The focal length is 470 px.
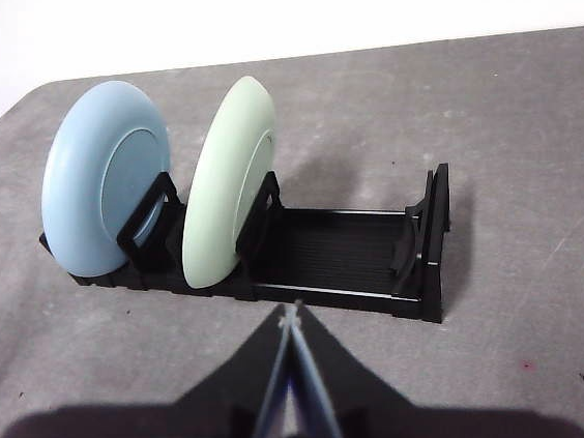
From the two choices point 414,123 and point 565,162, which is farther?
point 414,123

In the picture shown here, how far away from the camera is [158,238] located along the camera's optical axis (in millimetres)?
515

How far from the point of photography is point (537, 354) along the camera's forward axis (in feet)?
1.180

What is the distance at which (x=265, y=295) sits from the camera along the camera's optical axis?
455 millimetres

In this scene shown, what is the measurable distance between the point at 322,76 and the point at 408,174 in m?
0.281

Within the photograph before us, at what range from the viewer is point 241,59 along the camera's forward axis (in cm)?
84.9

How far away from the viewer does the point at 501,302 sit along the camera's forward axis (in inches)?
15.62

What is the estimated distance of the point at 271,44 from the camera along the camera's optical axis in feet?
2.660

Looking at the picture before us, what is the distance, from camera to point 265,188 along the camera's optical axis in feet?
1.529

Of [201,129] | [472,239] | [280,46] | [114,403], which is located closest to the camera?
[114,403]

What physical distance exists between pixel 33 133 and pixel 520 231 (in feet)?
2.648

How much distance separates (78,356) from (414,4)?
0.651 meters

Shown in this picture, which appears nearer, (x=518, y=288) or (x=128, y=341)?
(x=518, y=288)

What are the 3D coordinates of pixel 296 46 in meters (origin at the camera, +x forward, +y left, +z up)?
(0.802, -0.008, 0.295)

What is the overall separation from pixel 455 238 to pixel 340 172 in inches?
6.69

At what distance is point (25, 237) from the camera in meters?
0.630

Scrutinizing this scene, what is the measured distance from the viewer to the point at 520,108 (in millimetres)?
567

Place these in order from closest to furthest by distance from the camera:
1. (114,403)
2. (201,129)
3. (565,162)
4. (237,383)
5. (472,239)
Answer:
(237,383) < (114,403) < (472,239) < (565,162) < (201,129)

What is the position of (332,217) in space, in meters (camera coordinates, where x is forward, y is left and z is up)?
(0.498, -0.044, 0.001)

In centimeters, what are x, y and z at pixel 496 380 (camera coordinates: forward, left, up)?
(35.3, -15.5, -12.2)

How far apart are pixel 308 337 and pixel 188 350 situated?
0.363m

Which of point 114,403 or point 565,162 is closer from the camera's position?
point 114,403

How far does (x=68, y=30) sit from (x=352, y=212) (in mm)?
731
